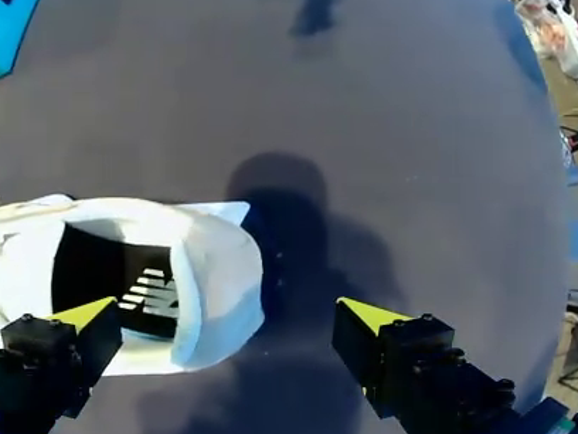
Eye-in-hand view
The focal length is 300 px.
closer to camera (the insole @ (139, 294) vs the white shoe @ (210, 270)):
white shoe
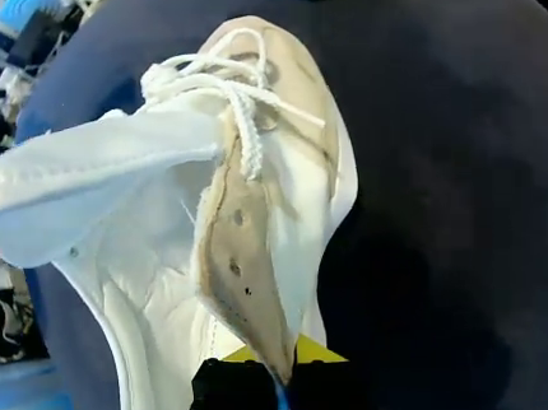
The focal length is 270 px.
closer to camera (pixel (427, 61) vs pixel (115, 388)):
pixel (427, 61)
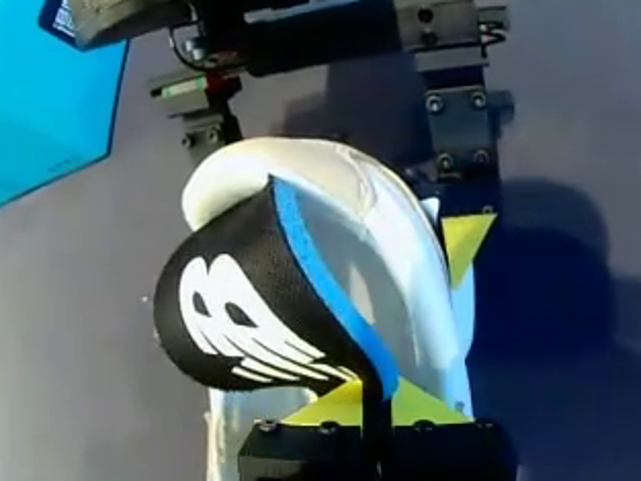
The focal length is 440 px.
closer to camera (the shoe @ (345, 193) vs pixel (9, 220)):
shoe @ (345, 193)
